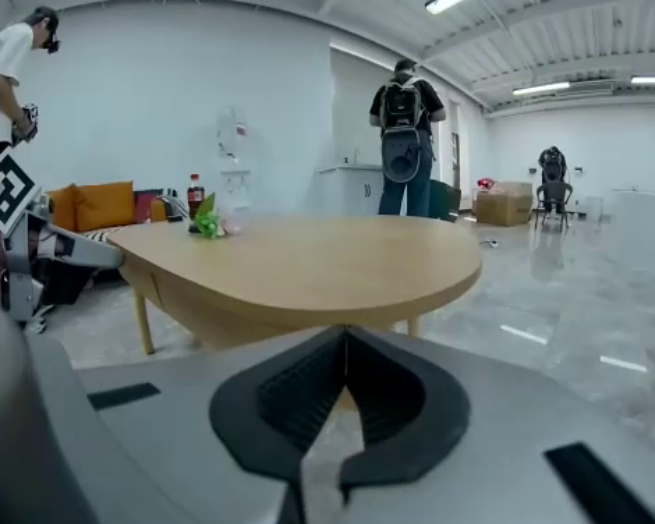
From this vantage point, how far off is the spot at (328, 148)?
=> 7.4 feet or so.
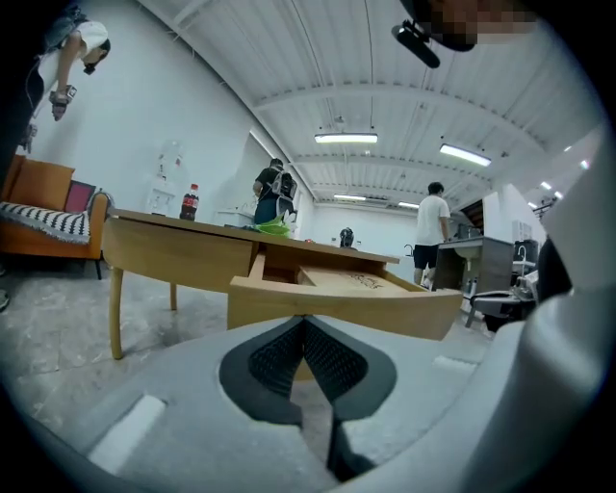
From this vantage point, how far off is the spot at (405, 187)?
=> 13.8 feet or so.
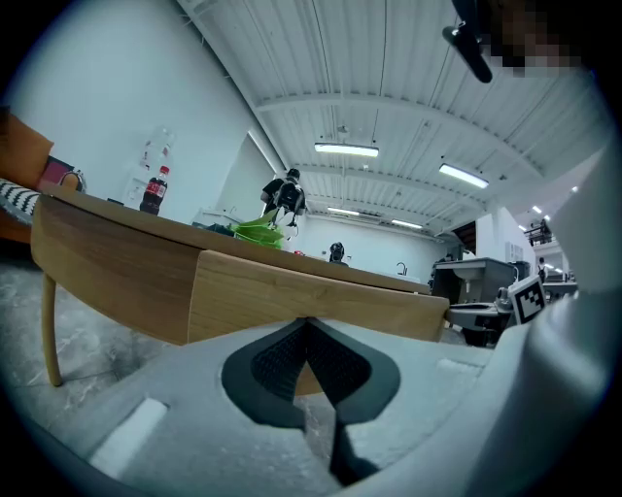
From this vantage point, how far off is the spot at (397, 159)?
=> 8.6 feet or so.
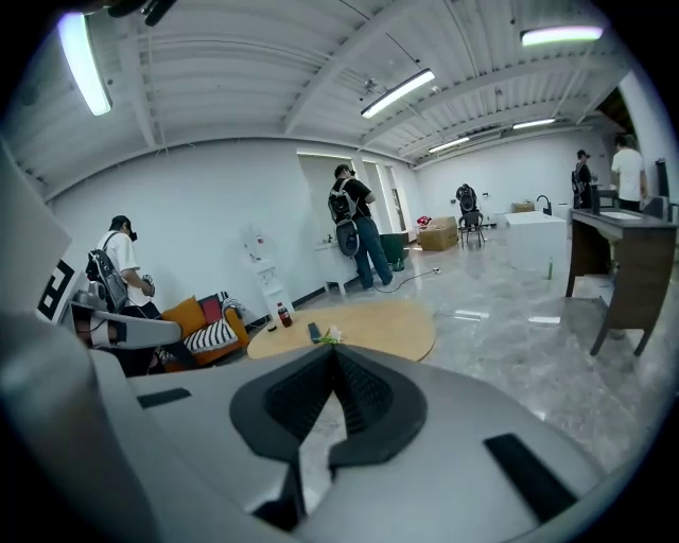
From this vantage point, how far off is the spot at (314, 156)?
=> 9.3 feet or so.
